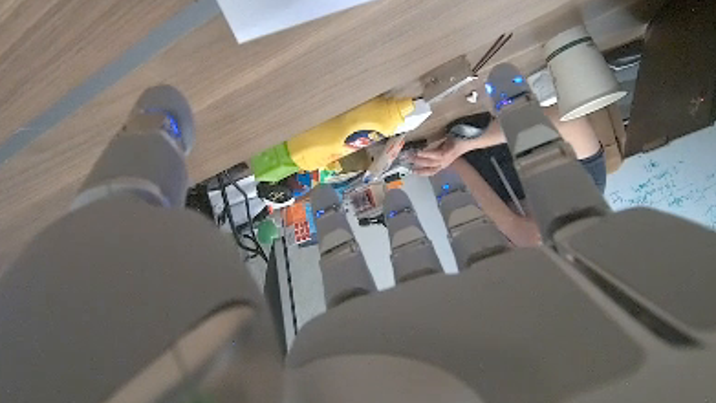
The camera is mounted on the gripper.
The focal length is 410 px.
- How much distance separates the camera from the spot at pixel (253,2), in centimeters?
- Approximately 14.8 centimeters.
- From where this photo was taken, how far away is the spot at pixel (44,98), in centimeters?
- Approximately 26.5 centimeters.
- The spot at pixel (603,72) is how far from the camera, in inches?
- Approximately 23.4 inches.
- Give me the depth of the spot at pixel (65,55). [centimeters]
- Approximately 23.3 centimeters.
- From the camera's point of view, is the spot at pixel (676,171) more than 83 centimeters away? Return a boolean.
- True
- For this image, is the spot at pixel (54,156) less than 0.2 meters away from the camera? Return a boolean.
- False
